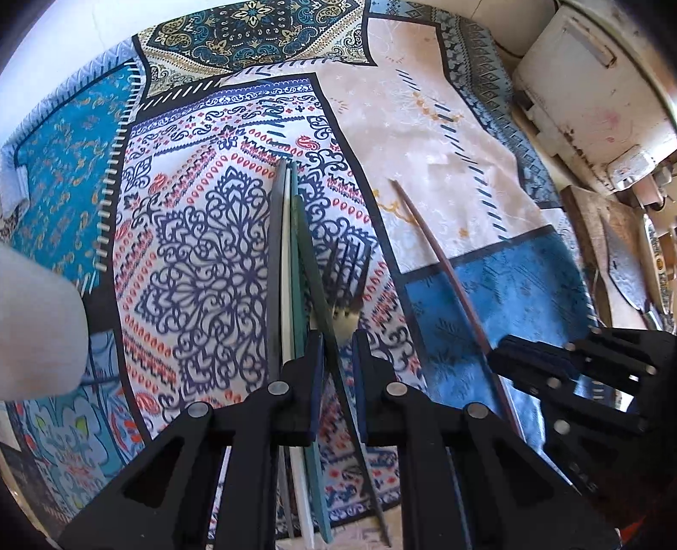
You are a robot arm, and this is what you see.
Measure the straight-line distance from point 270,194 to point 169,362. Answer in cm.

11.5

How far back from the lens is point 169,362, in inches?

4.6

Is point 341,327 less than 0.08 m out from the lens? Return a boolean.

false

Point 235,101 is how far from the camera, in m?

0.168

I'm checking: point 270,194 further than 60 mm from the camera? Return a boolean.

true

